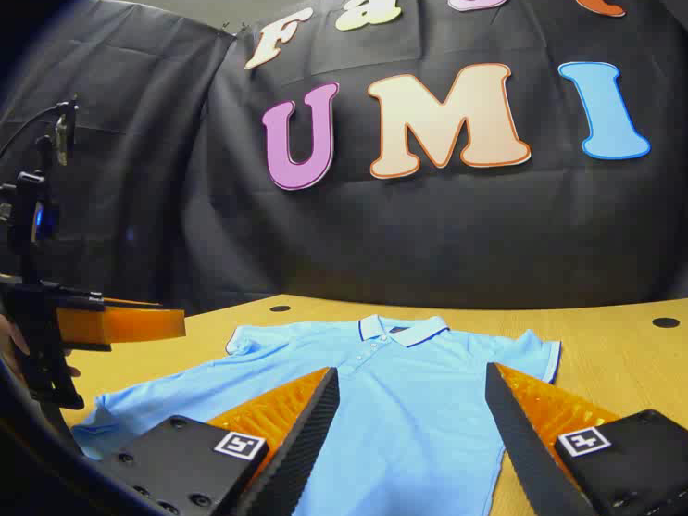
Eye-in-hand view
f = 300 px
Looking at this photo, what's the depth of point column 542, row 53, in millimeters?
About 424mm.
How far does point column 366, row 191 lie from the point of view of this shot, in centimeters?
That's 67.4cm.
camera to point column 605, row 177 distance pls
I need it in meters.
Around 0.403m.
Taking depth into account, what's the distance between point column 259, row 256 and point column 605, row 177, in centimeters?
Best guess: 92.8cm.
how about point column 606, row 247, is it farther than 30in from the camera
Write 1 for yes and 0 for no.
0
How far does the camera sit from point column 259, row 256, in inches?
Close to 34.5in.
